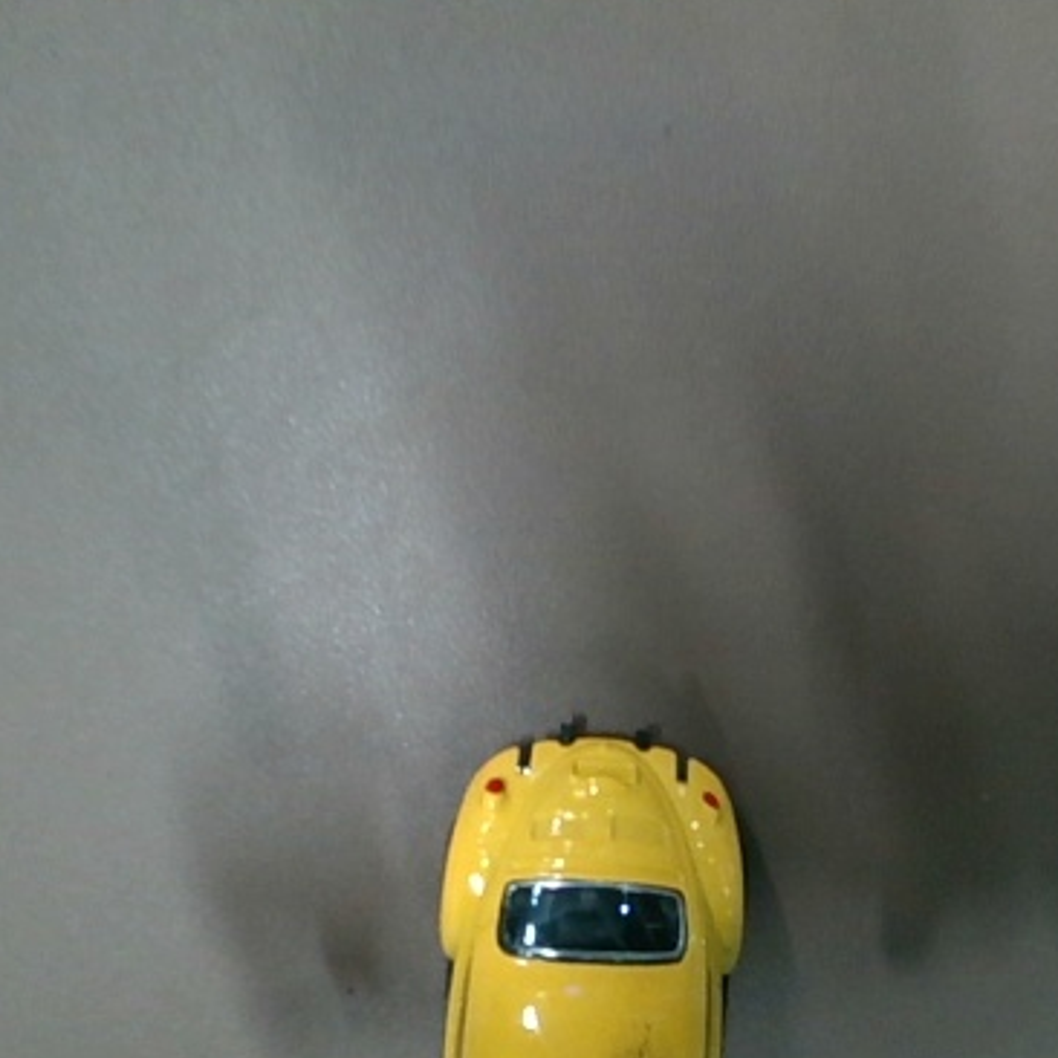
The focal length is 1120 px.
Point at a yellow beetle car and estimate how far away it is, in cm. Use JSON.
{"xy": [591, 894], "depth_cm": 15.0}
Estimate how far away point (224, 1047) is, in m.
0.18
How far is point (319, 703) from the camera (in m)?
0.18
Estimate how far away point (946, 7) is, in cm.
16.4
